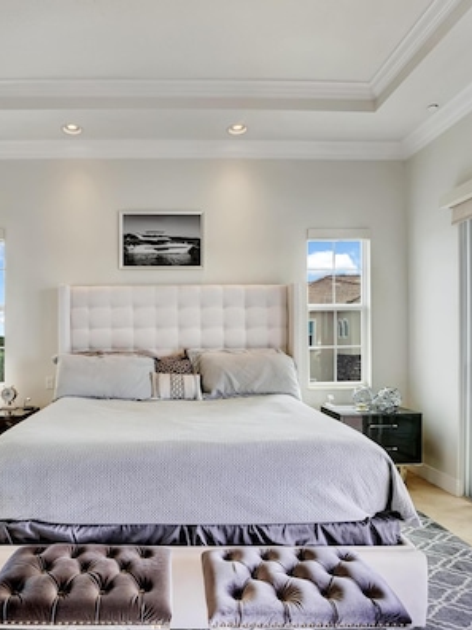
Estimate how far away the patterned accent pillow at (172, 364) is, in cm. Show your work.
Opposite edges: (154, 365), (192, 363)
Real span ~ 30.6 cm
Apparent span = sqrt((192 - 154)**2 + (365 - 363)**2) = 38 px
Focal length ~ 500 px
Distance from the camera = focal length * real span / apparent span = 500 * 30.6 / 38 = 402.6 cm
